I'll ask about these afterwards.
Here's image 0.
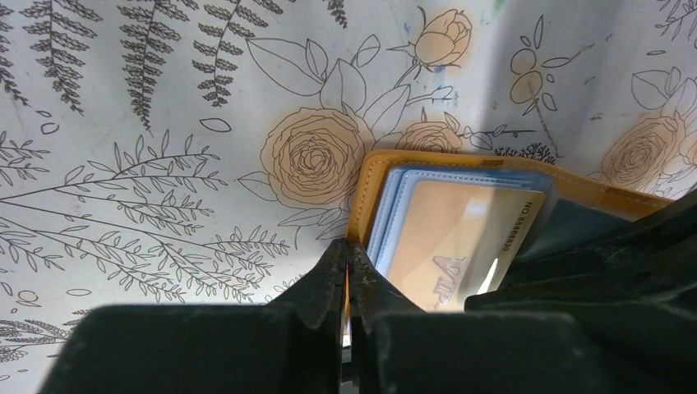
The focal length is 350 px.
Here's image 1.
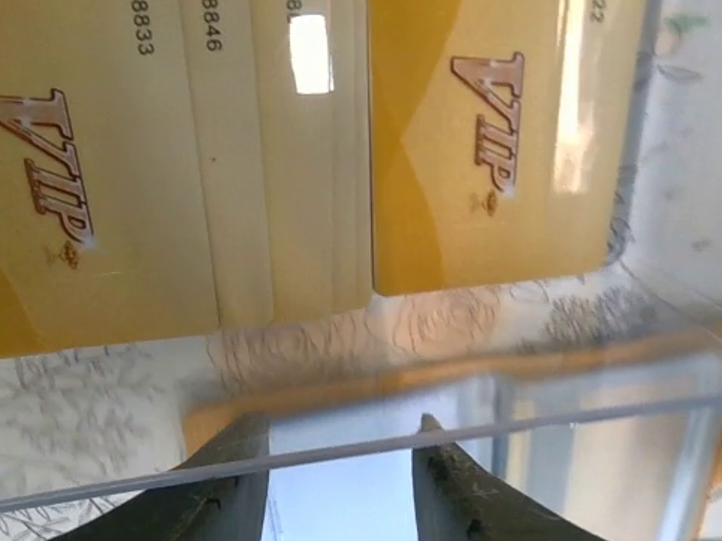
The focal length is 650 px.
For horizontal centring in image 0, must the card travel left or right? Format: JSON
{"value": "left"}
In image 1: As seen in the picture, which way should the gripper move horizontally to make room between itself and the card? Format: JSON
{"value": "right"}
